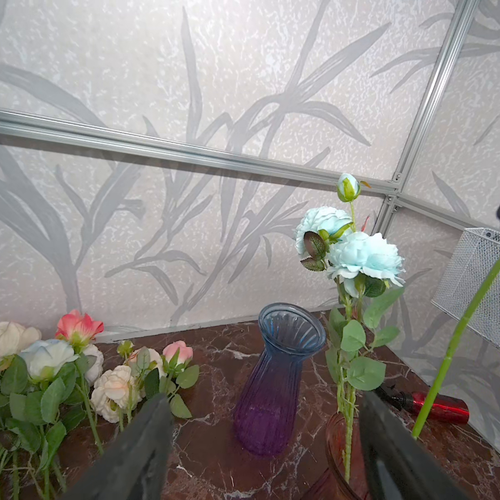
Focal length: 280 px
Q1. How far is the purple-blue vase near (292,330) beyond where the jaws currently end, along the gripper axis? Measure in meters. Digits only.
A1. 0.289

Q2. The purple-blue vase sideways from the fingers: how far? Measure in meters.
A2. right 0.049

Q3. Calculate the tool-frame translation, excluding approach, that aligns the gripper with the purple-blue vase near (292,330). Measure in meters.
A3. right 0.049; down 0.226

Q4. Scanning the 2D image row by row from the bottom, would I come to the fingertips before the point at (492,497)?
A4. no

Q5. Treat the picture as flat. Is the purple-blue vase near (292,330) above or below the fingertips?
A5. above

